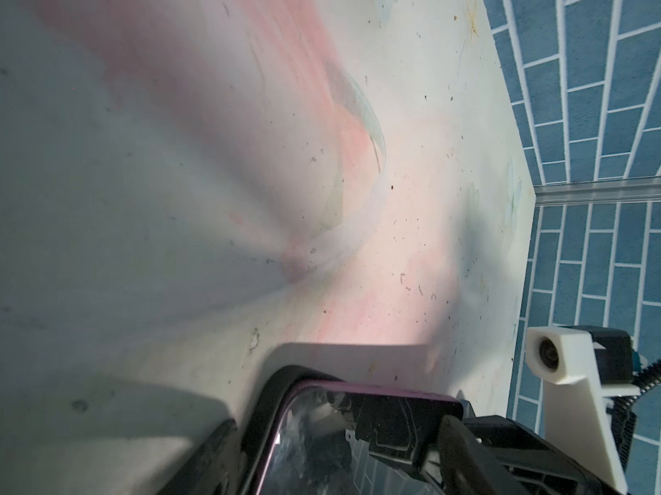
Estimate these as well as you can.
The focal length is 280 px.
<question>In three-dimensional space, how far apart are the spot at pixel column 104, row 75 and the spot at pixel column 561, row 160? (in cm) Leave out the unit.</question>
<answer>65.4</answer>
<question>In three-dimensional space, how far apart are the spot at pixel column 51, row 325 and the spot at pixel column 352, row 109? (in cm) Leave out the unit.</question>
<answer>12.7</answer>
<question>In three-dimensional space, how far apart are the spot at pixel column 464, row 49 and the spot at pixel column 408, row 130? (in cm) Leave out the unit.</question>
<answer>11.9</answer>
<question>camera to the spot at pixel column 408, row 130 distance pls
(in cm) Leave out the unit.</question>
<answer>17.4</answer>
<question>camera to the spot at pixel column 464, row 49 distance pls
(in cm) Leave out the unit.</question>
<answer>23.4</answer>
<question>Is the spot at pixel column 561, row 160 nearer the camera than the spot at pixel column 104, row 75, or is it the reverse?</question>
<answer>spot at pixel column 104, row 75</answer>
